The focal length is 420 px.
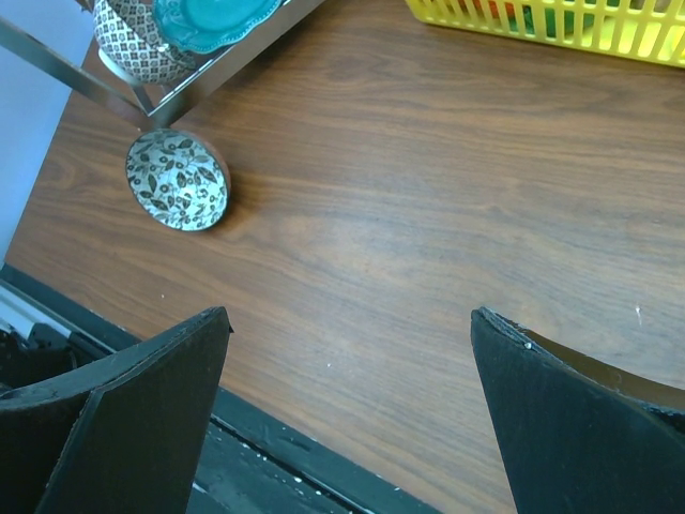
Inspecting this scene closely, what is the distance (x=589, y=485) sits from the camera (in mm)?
75

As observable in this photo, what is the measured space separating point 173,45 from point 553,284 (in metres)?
0.452

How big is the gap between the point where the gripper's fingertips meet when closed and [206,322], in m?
0.048

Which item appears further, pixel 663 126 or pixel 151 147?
pixel 151 147

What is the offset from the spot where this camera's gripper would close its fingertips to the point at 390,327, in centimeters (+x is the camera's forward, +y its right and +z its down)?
(23.7, 3.7, 4.0)

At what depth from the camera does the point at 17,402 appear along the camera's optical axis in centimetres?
6.5

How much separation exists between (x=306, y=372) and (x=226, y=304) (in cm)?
12.5

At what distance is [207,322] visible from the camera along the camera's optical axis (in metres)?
0.129

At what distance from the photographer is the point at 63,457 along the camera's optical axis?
6.5 centimetres

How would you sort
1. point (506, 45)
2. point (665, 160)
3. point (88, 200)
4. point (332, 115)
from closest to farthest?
point (665, 160), point (506, 45), point (332, 115), point (88, 200)

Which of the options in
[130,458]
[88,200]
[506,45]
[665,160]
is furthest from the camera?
[88,200]

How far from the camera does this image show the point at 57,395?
0.070 metres

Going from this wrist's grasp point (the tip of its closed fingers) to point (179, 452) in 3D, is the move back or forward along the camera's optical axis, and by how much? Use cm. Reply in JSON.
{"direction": "back", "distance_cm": 4.1}

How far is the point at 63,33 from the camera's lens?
657 millimetres

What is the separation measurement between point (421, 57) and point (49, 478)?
0.452 meters

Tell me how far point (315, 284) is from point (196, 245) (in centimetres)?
17.2

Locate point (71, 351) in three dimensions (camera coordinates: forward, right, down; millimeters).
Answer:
(532, -358, 112)

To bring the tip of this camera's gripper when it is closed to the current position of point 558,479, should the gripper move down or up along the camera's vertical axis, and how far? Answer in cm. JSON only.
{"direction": "down", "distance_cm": 2.7}

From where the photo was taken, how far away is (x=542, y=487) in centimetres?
9.4

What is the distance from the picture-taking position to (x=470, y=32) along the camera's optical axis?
1.344ft

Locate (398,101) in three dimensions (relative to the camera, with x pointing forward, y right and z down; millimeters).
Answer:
(427, 48, -165)

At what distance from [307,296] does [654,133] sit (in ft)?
1.082

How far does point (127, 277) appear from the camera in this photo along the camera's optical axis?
1.772 feet

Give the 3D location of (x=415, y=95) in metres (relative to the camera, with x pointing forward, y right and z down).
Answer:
(0.420, 0.065, -0.168)

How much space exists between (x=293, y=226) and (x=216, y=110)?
0.674 feet

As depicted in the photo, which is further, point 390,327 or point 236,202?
point 236,202

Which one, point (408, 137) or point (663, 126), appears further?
point (408, 137)
